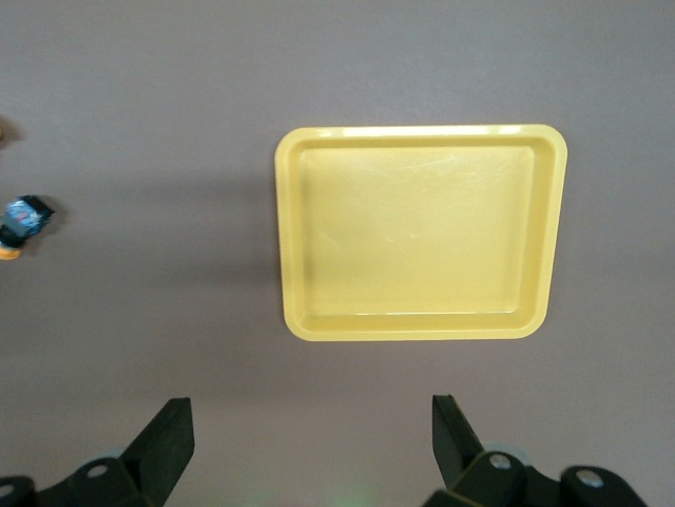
Q1. sideways offset the shallow yellow plastic tray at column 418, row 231 vs gripper
Answer in cm.
A1. Right by 11.2 centimetres.

Q2. What advance is still needed to bring the fingertips level with the shallow yellow plastic tray, in cm?
A2. 35.6 centimetres.

Q3. Please tell me if, in the camera image, the end effector must shift up or down to be aimed at the shallow yellow plastic tray.
A3. Up.

